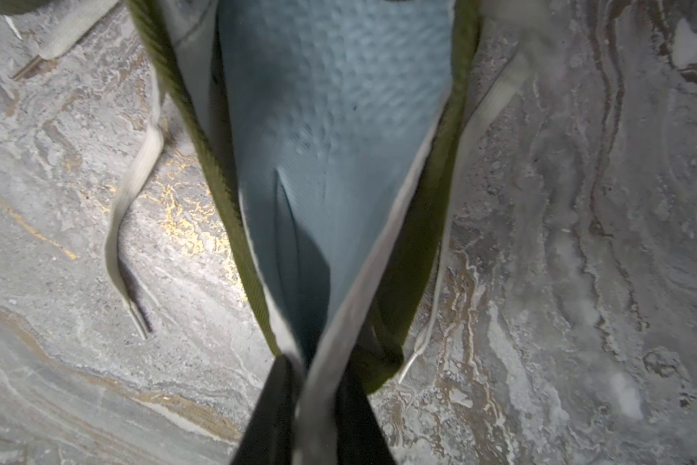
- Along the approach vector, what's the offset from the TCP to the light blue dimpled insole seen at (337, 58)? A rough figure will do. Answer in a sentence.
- Measured along the approach axis, the fingertips are short of the light blue dimpled insole seen at (337, 58) by 6 cm.
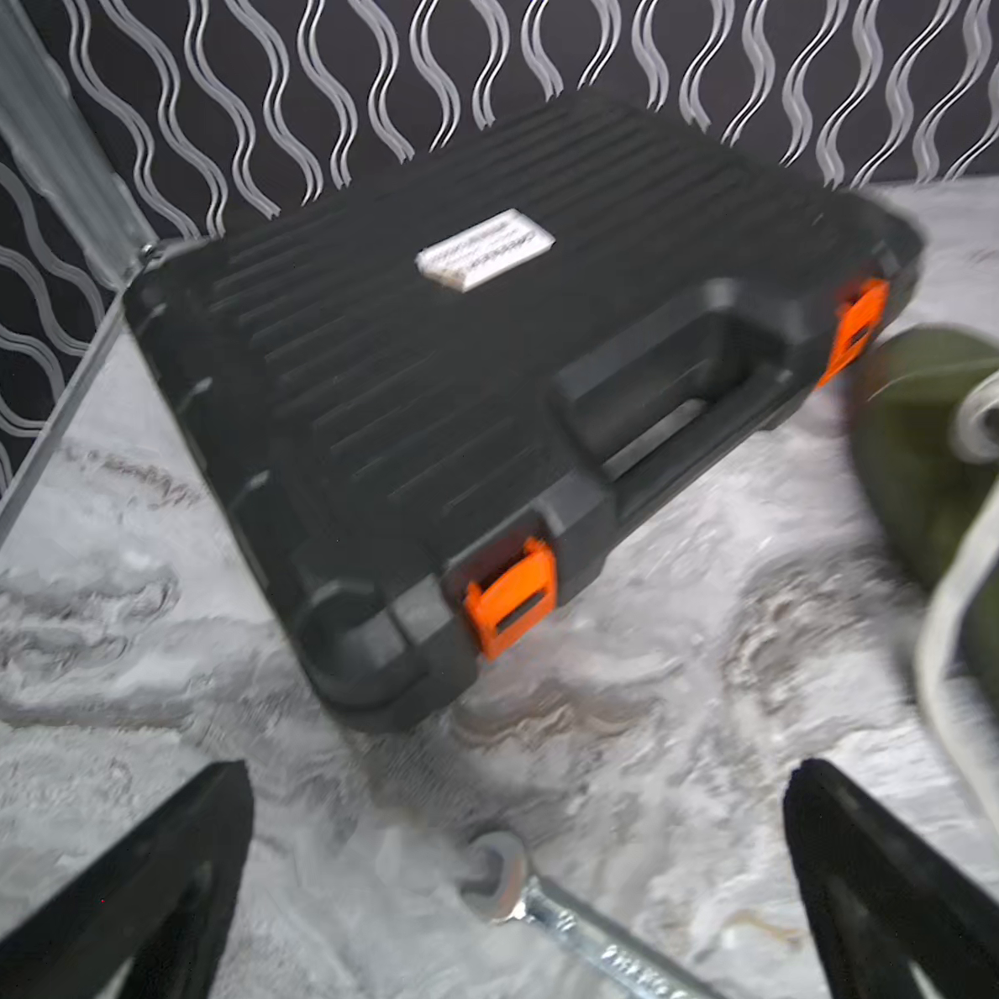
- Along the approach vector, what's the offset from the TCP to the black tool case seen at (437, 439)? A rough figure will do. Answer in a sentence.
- Measured along the approach axis, the fingertips are short of the black tool case seen at (437, 439) by 15 cm.
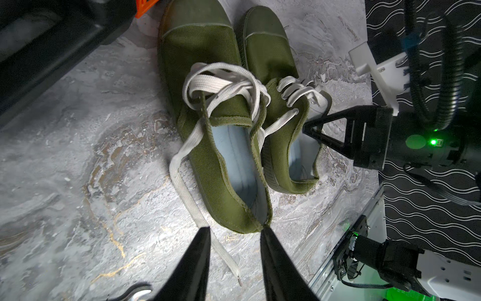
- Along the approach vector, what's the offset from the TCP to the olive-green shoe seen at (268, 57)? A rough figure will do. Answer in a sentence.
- Measured along the approach axis, the fingertips are short of the olive-green shoe seen at (268, 57) by 19 cm.
